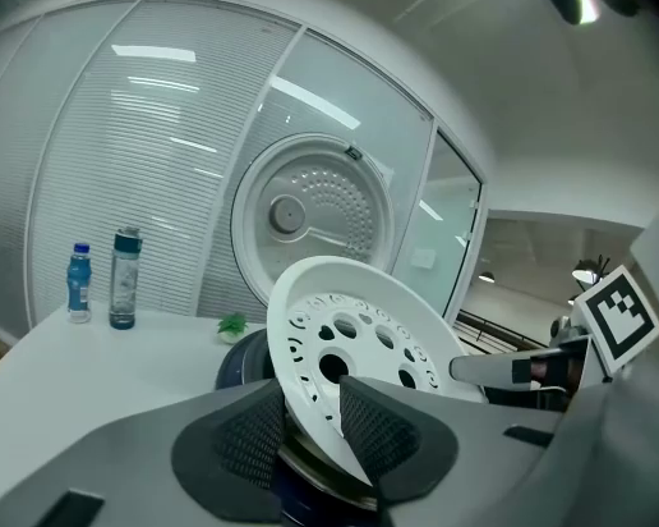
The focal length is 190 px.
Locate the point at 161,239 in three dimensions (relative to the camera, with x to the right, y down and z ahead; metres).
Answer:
(-0.730, -0.121, 0.675)

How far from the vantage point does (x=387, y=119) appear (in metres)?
1.083

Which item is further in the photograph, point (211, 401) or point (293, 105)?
point (293, 105)

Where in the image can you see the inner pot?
(317, 467)

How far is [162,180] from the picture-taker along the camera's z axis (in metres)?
0.643

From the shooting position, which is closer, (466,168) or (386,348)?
(386,348)

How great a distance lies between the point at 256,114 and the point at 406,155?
37.10 inches

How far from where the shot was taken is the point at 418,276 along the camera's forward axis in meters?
1.669

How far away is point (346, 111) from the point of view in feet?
3.164

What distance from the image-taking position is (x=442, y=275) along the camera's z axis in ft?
5.569

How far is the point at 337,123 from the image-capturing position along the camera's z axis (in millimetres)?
954

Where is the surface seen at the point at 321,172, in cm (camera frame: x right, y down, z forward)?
(-1.0, -12.7, 25.8)

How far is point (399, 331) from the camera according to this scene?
0.680 feet

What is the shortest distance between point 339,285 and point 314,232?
10.0cm

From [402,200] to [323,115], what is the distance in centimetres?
69.7

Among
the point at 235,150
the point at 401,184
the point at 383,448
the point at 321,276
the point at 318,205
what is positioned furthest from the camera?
the point at 401,184

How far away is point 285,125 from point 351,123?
0.386m

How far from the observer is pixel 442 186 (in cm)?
147.5
